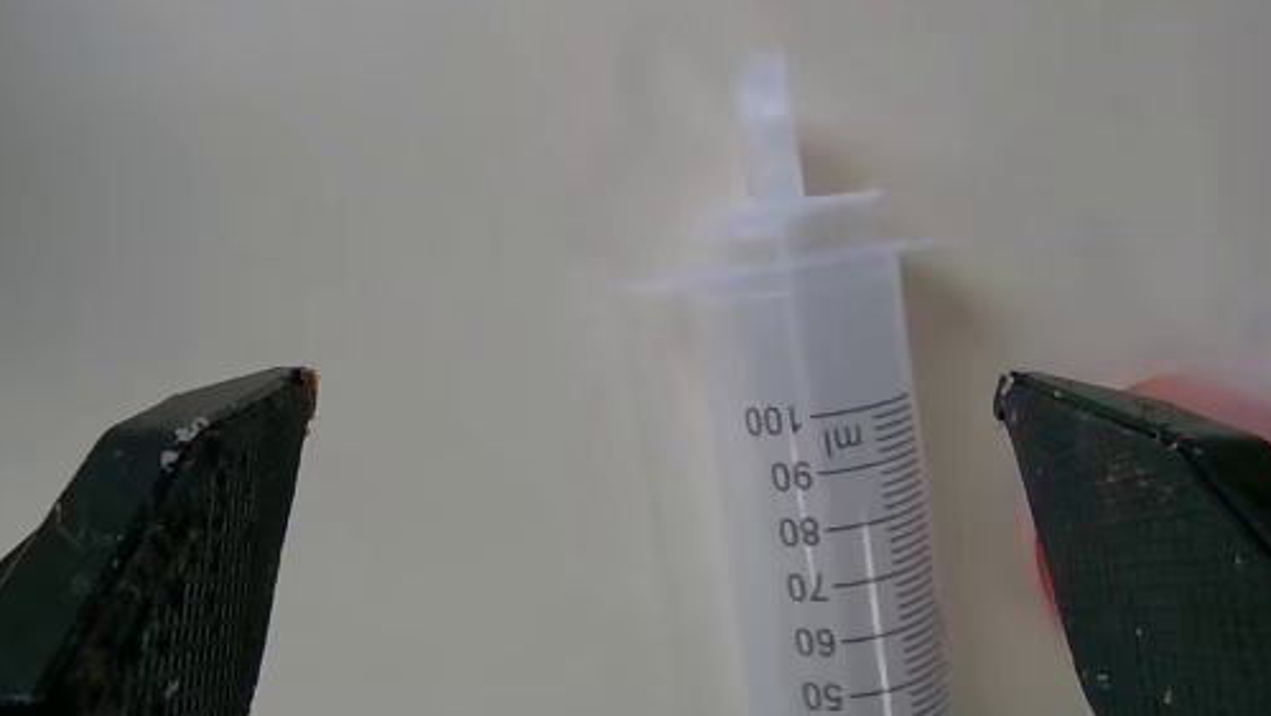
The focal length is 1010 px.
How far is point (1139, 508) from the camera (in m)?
0.078
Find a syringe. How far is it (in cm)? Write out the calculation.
Pixel: (801, 307)
Opposite edges: (724, 510), (926, 485)
Apparent span = sqrt((926 - 724)^2 + (510 - 485)^2) = 204 px
Real span: about 3.6 cm
Depth = focal length * real span / apparent span = 1010 * 3.6 / 204 = 17.8 cm
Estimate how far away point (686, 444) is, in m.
0.202
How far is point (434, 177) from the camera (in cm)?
19.6
